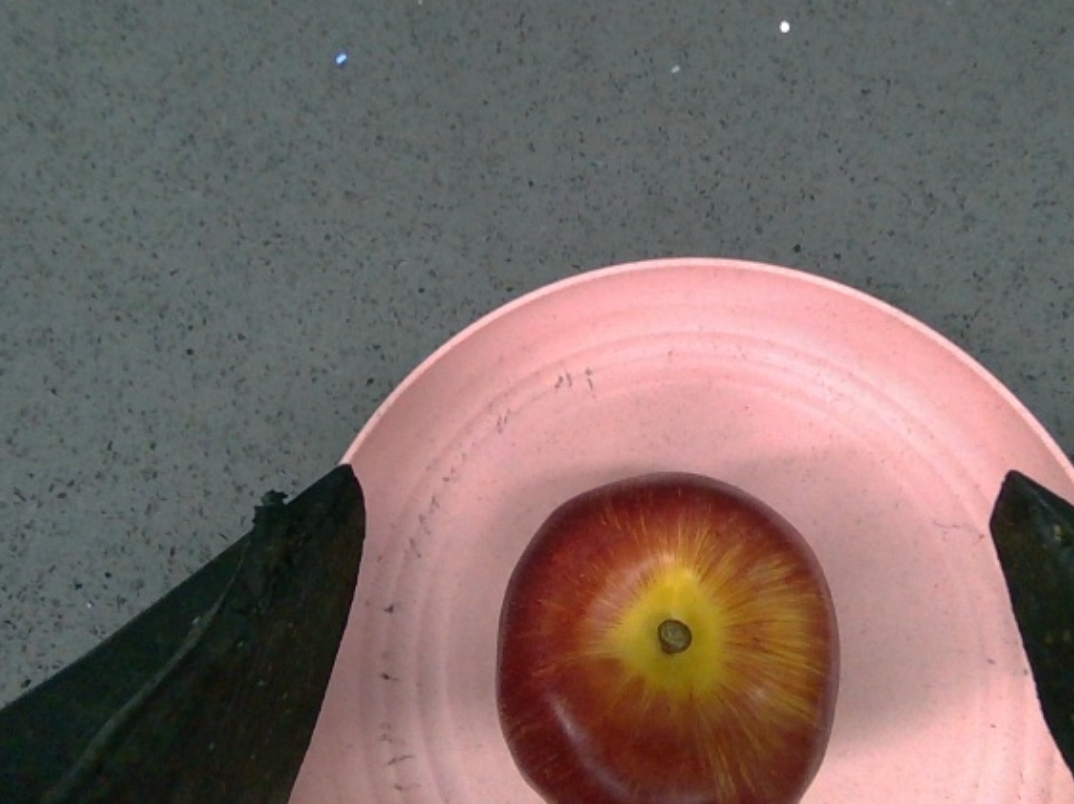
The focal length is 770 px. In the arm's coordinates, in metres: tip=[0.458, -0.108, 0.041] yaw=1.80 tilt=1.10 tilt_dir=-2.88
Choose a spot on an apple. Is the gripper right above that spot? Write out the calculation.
Apple: pixel (667, 665)
Where the gripper would land: (662, 616)
Error right in the image ≈ 0.000 m
Error up in the image ≈ -0.009 m
Image right, in the arm's axes = (cos(yaw), sin(yaw)) = (cos(1.80), sin(1.80)) = (-0.227, 0.974)
Image up, in the arm's axes = (-sin(yaw), cos(yaw)) = (-0.974, -0.227)
Move = error right * image right + error up * image up = 0.000 * (-0.227, 0.974) + (-0.009) * (-0.974, -0.227) = (0.009, 0.002) m
New position = tip + move = (0.458, -0.108) + (0.009, 0.002) = (0.467, -0.106) m
Length of the move = sqrt(0.009^2 + 0.002^2) = 0.009 m
Lined up (within 0.02 m)? 0.009 < 0.02, so yes
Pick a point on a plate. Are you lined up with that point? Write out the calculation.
Plate: pixel (774, 382)
Where the gripper would land: (662, 616)
Error right in the image ≈ 0.041 m
Error up in the image ≈ 0.088 m
Image right, in the arm's axes = (cos(yaw), sin(yaw)) = (cos(1.80), sin(1.80)) = (-0.227, 0.974)
Image up, in the arm's axes = (-sin(yaw), cos(yaw)) = (-0.974, -0.227)
Move = error right * image right + error up * image up = 0.041 * (-0.227, 0.974) + 0.088 * (-0.974, -0.227) = (-0.095, 0.020) m
New position = tip + move = (0.458, -0.108) + (-0.095, 0.020) = (0.363, -0.088) m
Length of the move = sqrt((-0.095)^2 + 0.020^2) = 0.097 m
Lined up (within 0.02 m)? 0.097 >= 0.02, so no
